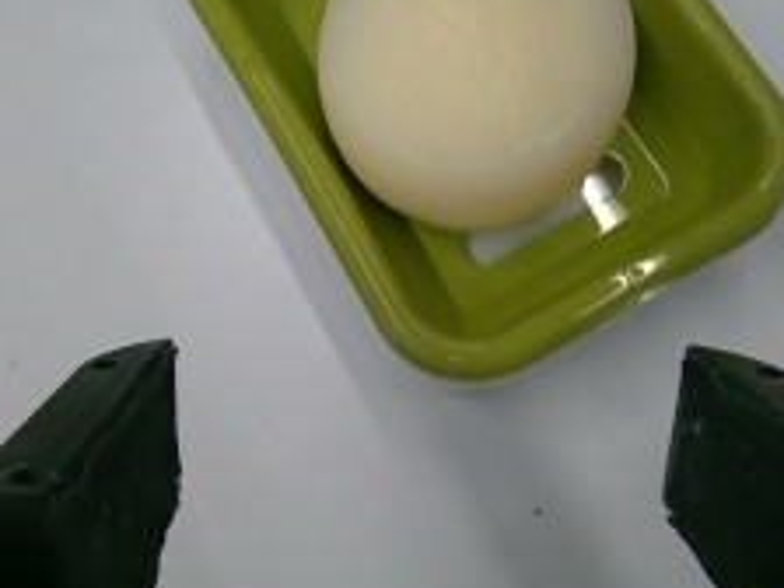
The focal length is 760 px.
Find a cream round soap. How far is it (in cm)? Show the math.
Location: (477, 29)
Opposite edges: (320, 71), (631, 71)
Size in pixels = 631 − 320 = 311 px
Physical size ≈ 6.2 cm
Depth = focal length × physical size / size in pixels = 760 × 6.2 / 311 = 15.2 cm
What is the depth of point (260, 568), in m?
0.183
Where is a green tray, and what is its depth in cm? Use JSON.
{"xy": [477, 313], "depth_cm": 17.4}
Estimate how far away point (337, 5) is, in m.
0.159
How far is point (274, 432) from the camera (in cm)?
18.8
